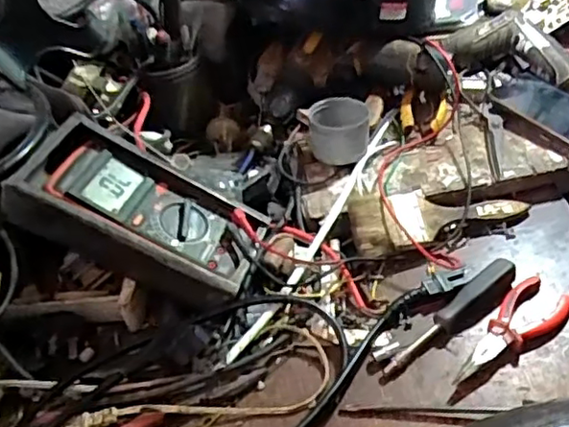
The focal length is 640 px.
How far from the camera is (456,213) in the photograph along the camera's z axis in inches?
25.27

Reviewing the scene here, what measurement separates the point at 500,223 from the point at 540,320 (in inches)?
5.01

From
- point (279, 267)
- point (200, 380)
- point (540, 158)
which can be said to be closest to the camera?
point (200, 380)

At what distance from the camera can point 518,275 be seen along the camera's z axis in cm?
59.9

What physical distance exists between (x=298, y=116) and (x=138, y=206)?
24.7 centimetres

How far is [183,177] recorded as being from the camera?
0.644 metres

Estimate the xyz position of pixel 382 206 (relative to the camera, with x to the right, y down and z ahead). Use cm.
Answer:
(9.9, -0.7, 63.3)

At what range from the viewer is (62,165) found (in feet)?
2.085

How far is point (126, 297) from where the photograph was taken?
0.590 meters

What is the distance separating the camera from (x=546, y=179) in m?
0.669

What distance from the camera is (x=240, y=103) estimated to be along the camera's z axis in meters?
0.874

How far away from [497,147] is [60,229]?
455 millimetres

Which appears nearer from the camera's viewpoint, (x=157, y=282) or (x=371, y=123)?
(x=157, y=282)

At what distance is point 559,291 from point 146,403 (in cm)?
38.6

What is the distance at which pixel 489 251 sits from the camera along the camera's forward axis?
628mm

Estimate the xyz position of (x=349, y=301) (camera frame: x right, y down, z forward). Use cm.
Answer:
(6.3, 8.4, 60.2)

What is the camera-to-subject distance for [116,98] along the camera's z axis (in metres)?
0.779

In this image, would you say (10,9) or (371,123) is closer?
(10,9)

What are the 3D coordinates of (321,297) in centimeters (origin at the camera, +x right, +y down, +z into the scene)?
(3.6, 7.9, 59.5)

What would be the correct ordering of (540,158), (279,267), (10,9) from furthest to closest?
(540,158)
(279,267)
(10,9)

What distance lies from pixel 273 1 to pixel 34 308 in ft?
1.412

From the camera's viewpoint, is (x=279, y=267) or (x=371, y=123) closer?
(x=279, y=267)

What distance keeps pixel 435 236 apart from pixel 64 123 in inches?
14.45
